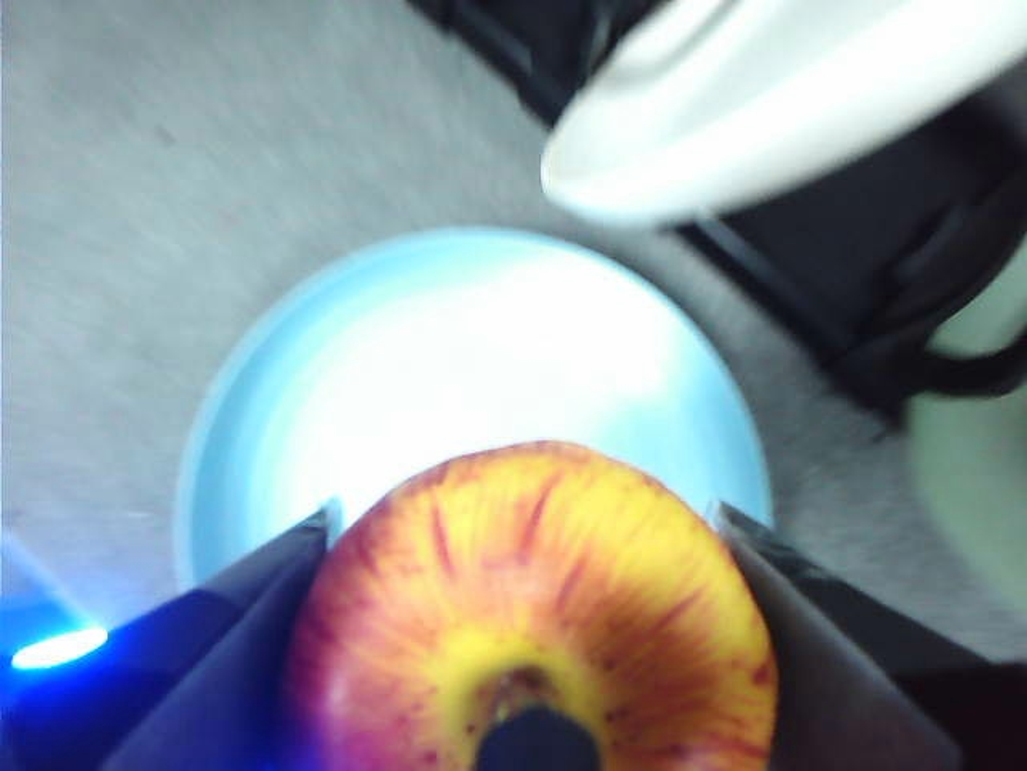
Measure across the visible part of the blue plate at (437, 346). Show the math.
Real size ~ 18.3 cm
Edge pixels: (198, 419), (723, 364)
Size in the image = sqrt((723 - 198)**2 + (419 - 364)**2) = 528 px
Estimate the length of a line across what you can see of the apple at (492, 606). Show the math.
Real size ~ 5.9 cm
Edge pixels: (304, 606), (756, 606)
Size in the image = 756 - 304 = 452 px
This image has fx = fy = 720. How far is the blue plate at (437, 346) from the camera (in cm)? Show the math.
Distance = focal length * real size / size in the image = 720 * 18.3 / 528 = 25.0 cm
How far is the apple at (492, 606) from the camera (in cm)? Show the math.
Distance = focal length * real size / size in the image = 720 * 5.9 / 452 = 9.4 cm
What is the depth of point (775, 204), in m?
0.273
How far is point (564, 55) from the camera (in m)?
0.273
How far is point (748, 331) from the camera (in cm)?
27.4
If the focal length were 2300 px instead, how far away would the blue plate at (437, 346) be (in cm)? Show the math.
Distance = focal length * real size / size in the image = 2300 * 18.3 / 528 = 79.7 cm
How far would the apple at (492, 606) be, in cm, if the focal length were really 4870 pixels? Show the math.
Distance = focal length * real size / size in the image = 4870 * 5.9 / 452 = 63.6 cm
